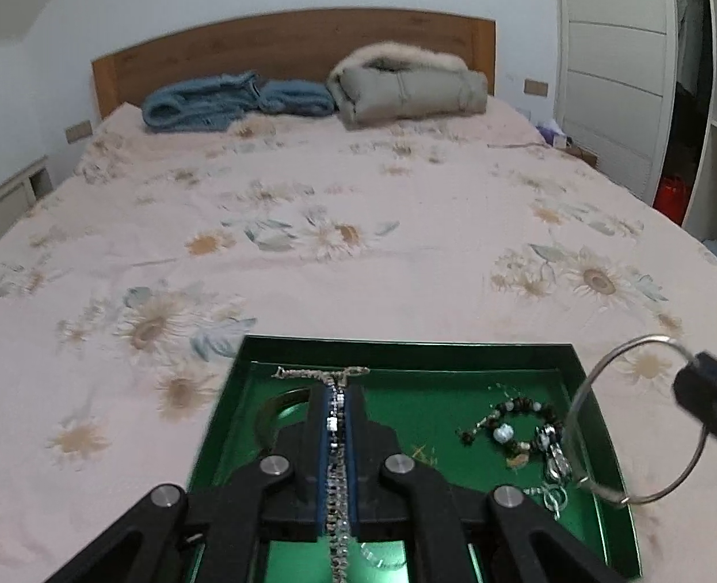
depth at the pink floral bedspread at pixel (342, 236) ... 19.3 in
farthest of the beige fur-collared coat at pixel (407, 87) and the green tray at pixel (604, 466) ... the beige fur-collared coat
estimated 3D distance, the beige fur-collared coat at pixel (407, 87) to the green tray at pixel (604, 466) ... 43.6 in
